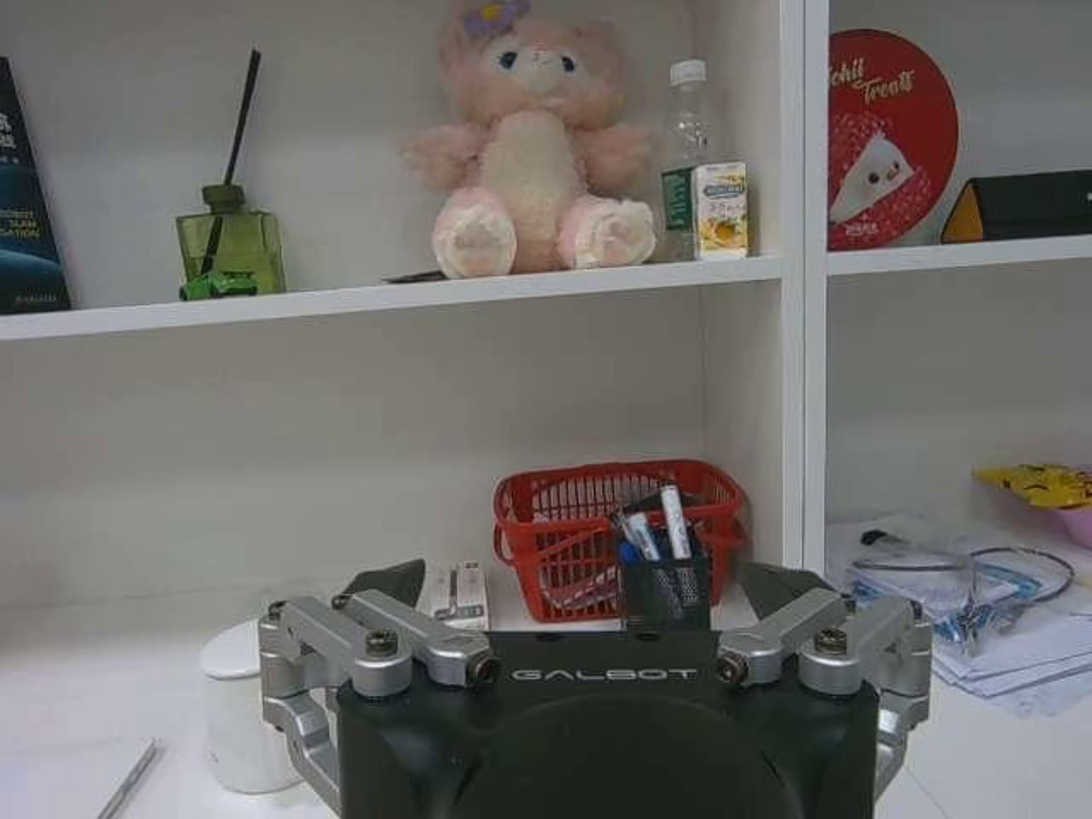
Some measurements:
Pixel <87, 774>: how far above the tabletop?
1.9 cm
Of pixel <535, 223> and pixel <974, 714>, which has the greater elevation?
Pixel <535, 223>
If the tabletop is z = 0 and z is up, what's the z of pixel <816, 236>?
34.5 cm
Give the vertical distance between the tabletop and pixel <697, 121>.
45.3 cm
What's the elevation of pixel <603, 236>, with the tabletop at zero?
36.0 cm
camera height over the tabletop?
36.3 cm
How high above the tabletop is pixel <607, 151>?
43.9 cm
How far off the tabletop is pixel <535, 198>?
40.0 cm
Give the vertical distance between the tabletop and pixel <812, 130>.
42.6 cm
